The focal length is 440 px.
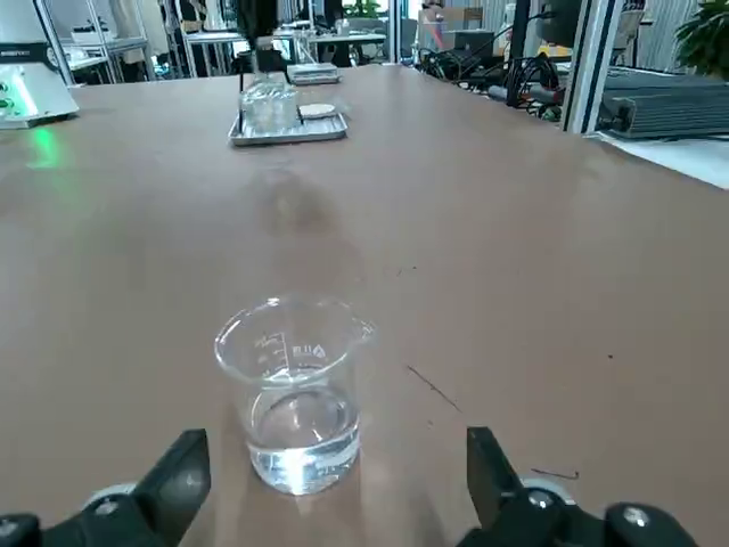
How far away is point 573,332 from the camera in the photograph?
287 mm

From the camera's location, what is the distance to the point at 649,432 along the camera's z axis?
0.22 m

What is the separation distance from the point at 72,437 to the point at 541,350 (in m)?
0.27

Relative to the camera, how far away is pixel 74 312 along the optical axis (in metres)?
0.32

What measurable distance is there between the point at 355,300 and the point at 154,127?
2.496ft

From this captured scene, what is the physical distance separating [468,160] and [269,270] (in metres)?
0.37

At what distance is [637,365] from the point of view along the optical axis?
10.20 inches

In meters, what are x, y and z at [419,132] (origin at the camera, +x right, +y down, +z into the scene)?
(0.093, -0.246, 0.758)

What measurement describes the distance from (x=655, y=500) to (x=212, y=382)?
0.747 feet

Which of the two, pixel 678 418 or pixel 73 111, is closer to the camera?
pixel 678 418

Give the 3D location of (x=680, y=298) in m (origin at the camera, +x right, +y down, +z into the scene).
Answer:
(0.227, 0.016, 0.316)

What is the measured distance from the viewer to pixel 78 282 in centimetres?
36.0

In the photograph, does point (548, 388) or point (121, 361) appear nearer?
point (548, 388)

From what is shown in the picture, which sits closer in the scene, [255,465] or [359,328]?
[255,465]

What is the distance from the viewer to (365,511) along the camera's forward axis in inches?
7.40

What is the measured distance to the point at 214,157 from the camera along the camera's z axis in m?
0.67

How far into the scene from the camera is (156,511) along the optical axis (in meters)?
0.11

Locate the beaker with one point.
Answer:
[297,393]
